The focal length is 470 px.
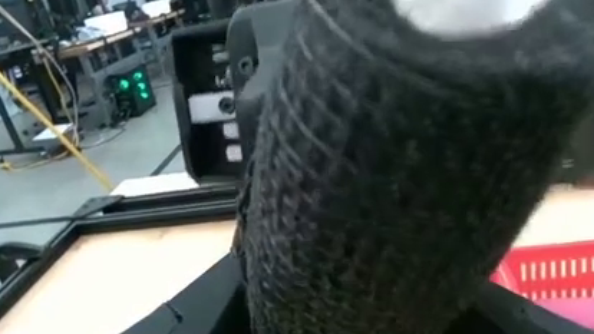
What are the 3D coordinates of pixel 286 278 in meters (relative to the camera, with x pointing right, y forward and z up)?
(-0.002, 0.064, -0.016)

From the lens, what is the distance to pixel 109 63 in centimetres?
477.4

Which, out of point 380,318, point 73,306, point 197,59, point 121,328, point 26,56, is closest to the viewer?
point 380,318

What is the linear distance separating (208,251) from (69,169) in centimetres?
346.7

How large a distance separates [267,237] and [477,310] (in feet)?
0.115

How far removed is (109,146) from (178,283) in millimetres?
3722

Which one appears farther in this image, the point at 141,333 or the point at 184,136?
the point at 184,136

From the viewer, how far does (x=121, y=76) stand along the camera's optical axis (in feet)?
15.130

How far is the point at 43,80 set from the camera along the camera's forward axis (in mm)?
4164

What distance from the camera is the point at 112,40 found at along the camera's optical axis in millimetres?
4711

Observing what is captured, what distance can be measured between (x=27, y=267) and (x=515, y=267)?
53.3 cm

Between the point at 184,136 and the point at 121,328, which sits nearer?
the point at 184,136

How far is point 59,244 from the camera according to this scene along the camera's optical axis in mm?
599

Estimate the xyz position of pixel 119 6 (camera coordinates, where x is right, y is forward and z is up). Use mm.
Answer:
(-1989, 5176, 1799)

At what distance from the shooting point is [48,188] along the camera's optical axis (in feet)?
10.705

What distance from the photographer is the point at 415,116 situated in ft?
0.145

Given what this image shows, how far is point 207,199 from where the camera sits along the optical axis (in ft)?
2.097
